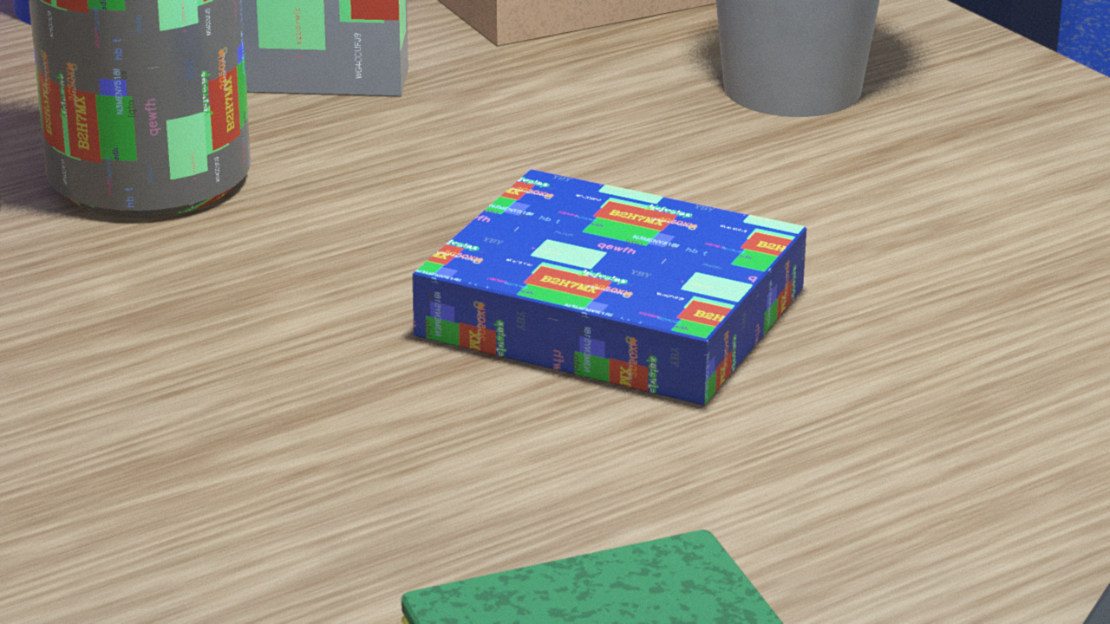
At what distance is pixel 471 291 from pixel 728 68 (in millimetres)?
240

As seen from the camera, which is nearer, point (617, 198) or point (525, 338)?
point (525, 338)

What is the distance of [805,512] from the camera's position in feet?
2.706

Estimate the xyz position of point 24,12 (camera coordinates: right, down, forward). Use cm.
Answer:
(-23.7, -13.4, 117.4)

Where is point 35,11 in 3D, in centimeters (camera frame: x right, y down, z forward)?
(-19.4, -11.2, 97.9)

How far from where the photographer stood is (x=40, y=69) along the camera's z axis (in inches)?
39.05

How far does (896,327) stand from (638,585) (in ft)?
0.732

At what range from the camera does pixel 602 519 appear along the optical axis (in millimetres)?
821

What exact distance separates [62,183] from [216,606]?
27.9 cm

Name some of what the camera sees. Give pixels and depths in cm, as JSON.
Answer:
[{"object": "box", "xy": [611, 284], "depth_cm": 90.3}]

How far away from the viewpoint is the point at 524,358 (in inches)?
35.67

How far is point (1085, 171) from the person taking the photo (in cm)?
104.6

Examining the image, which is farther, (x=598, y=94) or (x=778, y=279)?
(x=598, y=94)

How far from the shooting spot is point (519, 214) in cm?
95.1

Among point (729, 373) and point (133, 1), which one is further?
point (133, 1)

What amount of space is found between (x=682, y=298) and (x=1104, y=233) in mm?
196

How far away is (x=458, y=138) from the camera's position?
3.512 ft

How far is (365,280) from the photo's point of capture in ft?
3.152
